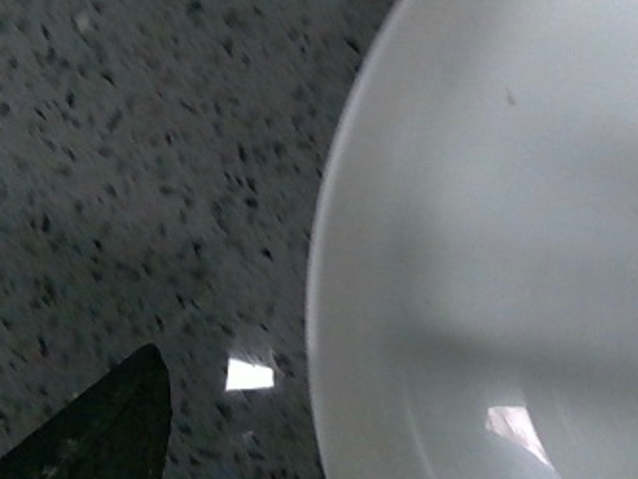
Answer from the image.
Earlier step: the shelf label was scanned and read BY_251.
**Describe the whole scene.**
A smooth white dish with a curved rim sits on a grey surface covered in dark speckles. Bright reflections show on both the dish and the surface. A dark pointed shape, probably part of the gripper, comes in from a lower corner.

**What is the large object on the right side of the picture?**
A white plate or shallow bowl

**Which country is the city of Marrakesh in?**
Marrakesh is in Morocco.

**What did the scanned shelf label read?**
BY_251

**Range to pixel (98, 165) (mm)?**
132 millimeters

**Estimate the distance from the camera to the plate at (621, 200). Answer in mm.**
131 millimeters

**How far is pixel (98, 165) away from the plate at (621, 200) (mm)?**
90 millimeters

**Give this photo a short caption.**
White dish on a speckled countertop

